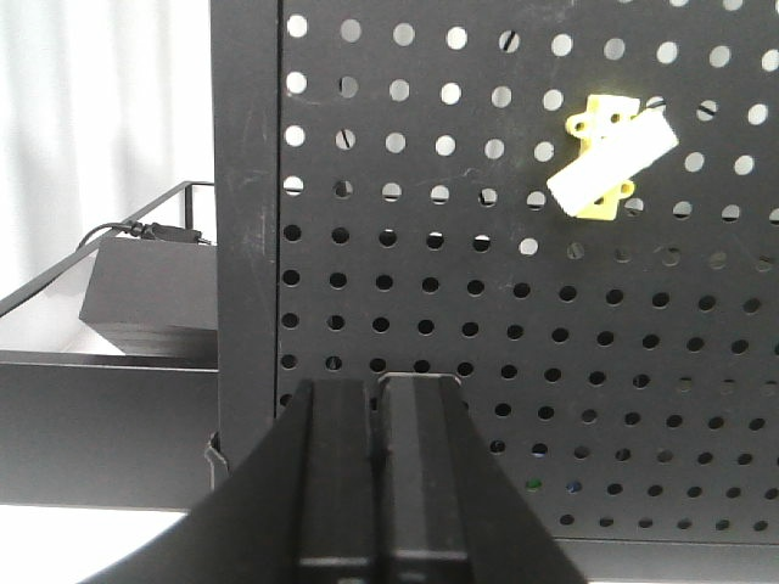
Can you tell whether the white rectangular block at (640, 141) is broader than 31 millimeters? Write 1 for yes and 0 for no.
0

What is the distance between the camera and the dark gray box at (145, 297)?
~255 millimeters

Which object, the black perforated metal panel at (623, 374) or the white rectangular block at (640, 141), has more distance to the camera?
The black perforated metal panel

